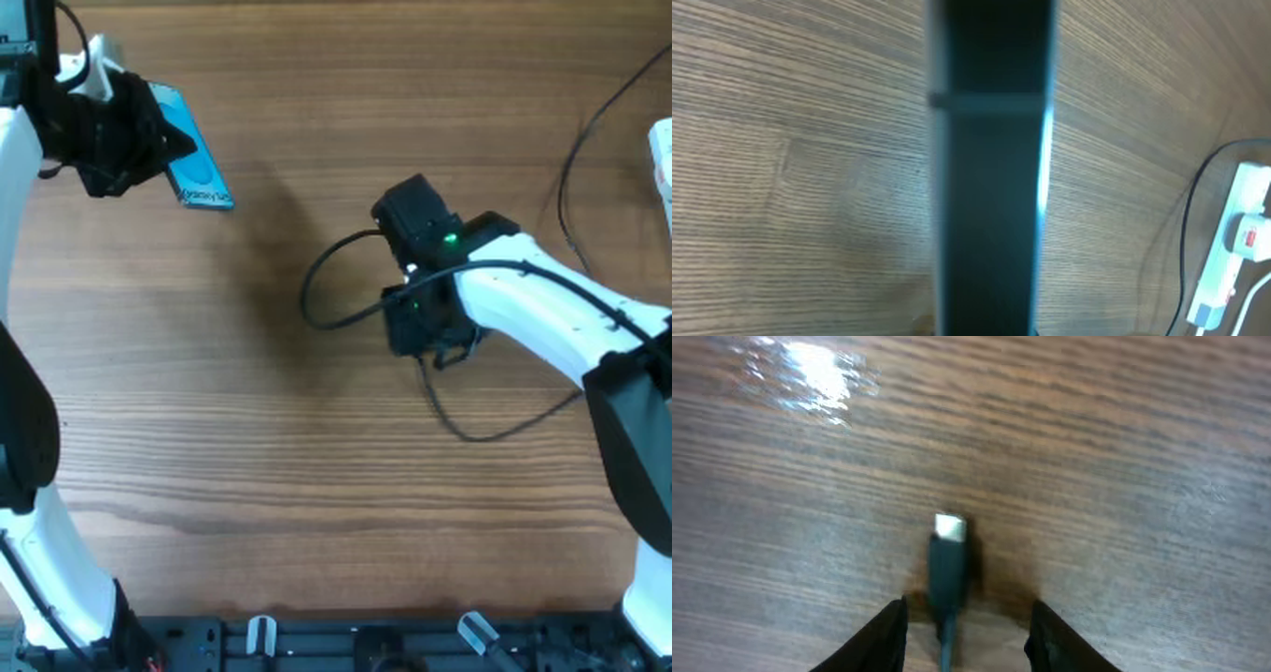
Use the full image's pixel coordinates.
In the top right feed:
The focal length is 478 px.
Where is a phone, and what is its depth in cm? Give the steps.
Location: (991, 140)
Opposite edges: (936, 183), (1047, 183)
Size in the image = 1047 - 936 = 111 px
Physical size ≈ 1.1 cm
Depth = focal length · physical size / size in the image = 478 · 1.1 / 111 = 4.7 cm
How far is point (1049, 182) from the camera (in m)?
0.34
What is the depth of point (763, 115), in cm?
20.7
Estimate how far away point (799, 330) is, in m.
0.25
